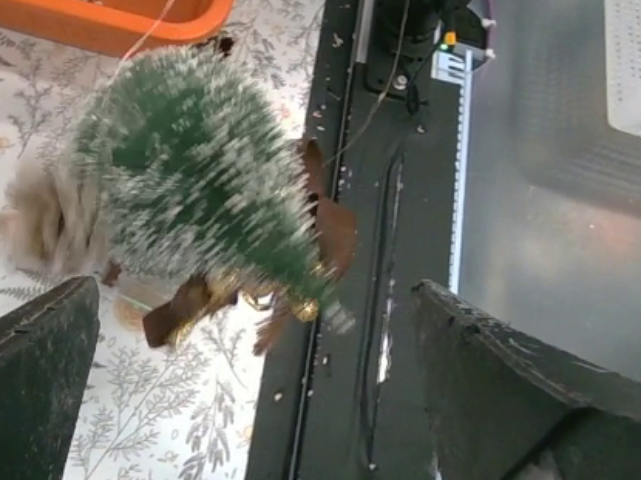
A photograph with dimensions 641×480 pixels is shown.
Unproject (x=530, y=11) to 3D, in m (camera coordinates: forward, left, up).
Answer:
(0.718, -0.244, 0.268)

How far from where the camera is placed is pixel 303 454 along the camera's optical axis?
508mm

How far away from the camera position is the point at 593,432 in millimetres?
72

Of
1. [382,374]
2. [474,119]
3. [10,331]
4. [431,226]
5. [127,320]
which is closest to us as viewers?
[10,331]

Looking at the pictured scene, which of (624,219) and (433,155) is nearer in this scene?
(433,155)

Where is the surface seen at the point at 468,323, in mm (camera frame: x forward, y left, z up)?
(116, -27, -15)

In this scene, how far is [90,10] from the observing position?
0.441m

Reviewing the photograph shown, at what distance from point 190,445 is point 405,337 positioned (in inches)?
8.28

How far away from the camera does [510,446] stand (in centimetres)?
9.5

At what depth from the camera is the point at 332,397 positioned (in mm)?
526

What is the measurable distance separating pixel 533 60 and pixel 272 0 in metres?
0.304

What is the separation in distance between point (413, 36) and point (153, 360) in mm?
419

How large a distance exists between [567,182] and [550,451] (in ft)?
2.065

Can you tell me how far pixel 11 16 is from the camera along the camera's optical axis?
488 mm

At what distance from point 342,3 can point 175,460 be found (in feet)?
1.605

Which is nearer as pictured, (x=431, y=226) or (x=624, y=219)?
(x=431, y=226)

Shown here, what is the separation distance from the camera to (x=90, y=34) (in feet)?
1.600

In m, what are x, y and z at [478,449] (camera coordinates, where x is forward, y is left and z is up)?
(0.108, -0.027, -0.036)

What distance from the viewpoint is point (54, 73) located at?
1.736 ft

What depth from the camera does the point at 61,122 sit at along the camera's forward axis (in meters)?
0.518

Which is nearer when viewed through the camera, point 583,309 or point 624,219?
point 583,309

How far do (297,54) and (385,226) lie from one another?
0.648 ft

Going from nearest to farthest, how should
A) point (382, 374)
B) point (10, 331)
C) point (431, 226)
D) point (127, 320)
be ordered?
point (10, 331) < point (127, 320) < point (382, 374) < point (431, 226)
